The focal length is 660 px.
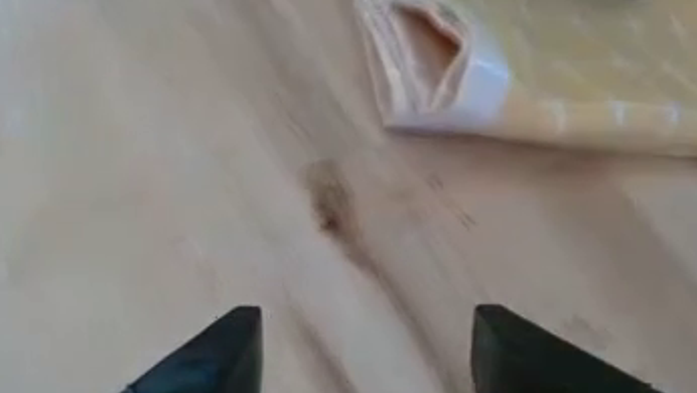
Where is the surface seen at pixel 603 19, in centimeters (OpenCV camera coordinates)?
(12.5, -8.7, 33.5)

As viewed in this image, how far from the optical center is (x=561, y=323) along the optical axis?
22.6 cm

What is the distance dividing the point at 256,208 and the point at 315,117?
4.7 centimetres

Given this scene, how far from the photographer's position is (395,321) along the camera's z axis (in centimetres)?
20.2

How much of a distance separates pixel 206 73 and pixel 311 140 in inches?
1.70

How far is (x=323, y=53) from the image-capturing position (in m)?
0.255

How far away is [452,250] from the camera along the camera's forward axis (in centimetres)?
22.5

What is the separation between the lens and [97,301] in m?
0.170

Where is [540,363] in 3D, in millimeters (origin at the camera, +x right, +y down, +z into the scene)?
(24, 21, 82)

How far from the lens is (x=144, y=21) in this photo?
0.230 metres

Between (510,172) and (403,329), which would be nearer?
(403,329)

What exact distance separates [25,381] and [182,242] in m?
0.057

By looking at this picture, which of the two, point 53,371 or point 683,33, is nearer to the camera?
point 53,371

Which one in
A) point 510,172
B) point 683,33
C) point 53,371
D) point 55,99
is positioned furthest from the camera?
point 683,33

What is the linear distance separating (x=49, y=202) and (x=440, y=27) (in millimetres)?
171

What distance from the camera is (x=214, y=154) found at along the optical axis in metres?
0.211

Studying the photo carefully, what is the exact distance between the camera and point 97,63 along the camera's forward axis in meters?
0.213

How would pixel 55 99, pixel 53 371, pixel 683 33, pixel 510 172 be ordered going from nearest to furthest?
1. pixel 53 371
2. pixel 55 99
3. pixel 510 172
4. pixel 683 33

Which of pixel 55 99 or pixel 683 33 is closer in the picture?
pixel 55 99

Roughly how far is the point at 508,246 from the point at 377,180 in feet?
0.173

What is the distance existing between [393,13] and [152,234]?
14.6cm

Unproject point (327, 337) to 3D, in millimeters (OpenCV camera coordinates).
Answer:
(-6, 41, 190)

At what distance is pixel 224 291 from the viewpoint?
0.609 feet
